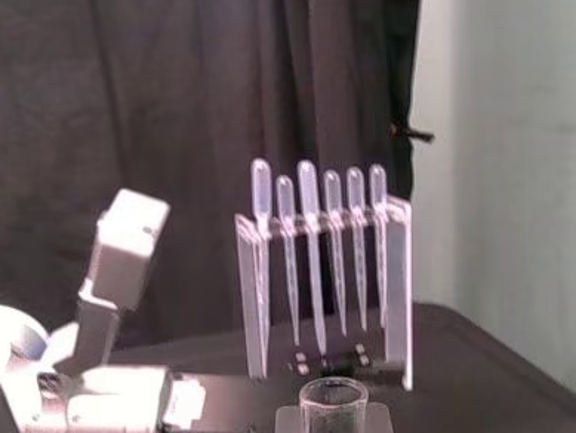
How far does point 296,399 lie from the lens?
0.355 meters

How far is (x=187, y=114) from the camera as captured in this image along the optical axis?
1157 millimetres

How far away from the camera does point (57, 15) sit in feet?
3.626

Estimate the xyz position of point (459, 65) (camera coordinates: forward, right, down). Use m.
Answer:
(1.195, 0.354, -0.310)

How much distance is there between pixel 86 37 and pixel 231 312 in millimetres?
626

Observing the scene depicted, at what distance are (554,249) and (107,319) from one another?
87.5 centimetres

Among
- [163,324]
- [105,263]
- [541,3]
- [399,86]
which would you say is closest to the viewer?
[105,263]

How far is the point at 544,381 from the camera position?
1.906 feet

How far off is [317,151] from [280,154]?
7.9 cm

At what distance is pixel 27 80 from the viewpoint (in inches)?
44.76

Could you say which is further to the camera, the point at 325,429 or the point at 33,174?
the point at 33,174

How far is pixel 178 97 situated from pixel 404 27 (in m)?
0.457

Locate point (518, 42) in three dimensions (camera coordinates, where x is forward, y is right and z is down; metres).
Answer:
(1.002, 0.401, -0.302)

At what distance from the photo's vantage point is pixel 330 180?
54.5 cm

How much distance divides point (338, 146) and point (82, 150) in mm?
564

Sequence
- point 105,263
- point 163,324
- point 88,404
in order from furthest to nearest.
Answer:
point 163,324 > point 88,404 > point 105,263

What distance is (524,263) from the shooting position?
1065mm

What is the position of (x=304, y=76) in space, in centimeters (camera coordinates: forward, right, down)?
(96.5, 2.7, -23.1)

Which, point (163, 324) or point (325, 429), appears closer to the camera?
point (325, 429)

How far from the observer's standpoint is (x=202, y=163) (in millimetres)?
1183

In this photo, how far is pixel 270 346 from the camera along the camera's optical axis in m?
0.711

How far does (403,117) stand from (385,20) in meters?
0.193

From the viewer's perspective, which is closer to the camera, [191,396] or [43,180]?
[191,396]
